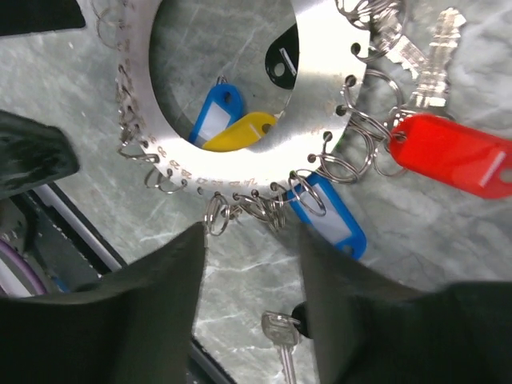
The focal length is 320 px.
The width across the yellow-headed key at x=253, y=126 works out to 13 millimeters.
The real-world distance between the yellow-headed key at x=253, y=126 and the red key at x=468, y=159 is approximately 89 millimeters.
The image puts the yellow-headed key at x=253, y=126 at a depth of 149 millimeters.
